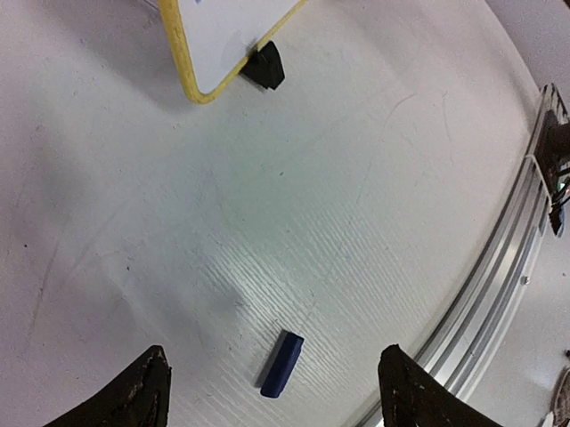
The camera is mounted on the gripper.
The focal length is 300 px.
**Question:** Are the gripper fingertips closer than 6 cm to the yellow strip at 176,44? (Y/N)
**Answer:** N.

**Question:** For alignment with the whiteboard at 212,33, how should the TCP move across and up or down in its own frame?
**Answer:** 3.1 cm left / 10.8 cm up.

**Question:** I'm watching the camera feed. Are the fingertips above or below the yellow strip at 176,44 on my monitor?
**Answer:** Below.

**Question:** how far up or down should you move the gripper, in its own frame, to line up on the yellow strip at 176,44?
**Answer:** 10.1 cm up.

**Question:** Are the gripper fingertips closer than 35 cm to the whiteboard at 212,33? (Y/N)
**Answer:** Y.

